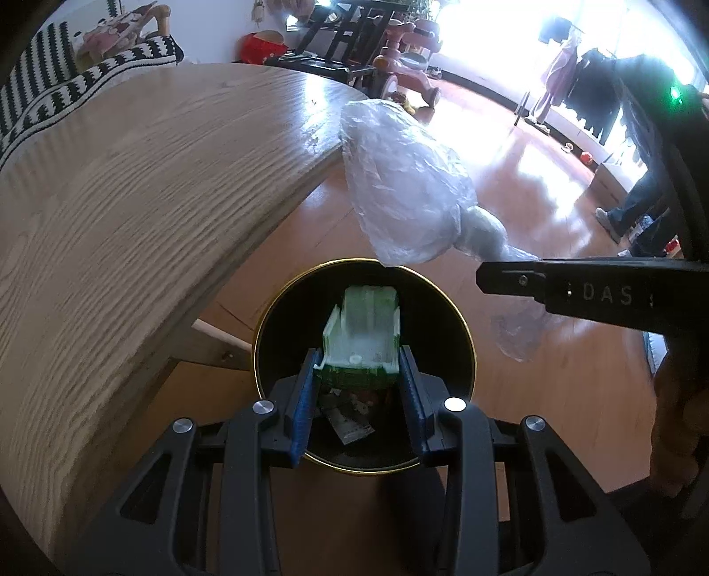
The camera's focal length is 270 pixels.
- Okay, how far behind pixel (367, 338) does pixel (421, 79) sit?
(A) 113.4 centimeters (B) 222.5 centimeters
- (A)
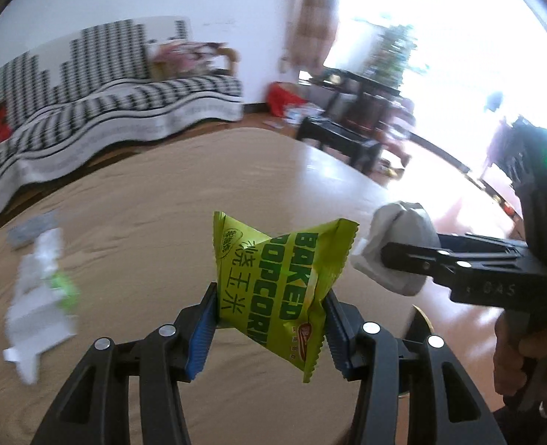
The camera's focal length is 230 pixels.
- Okay, how far behind pixel (176, 189) does pixel (242, 53) sit?
(A) 216.9 centimeters (B) 122.6 centimeters
- (B)
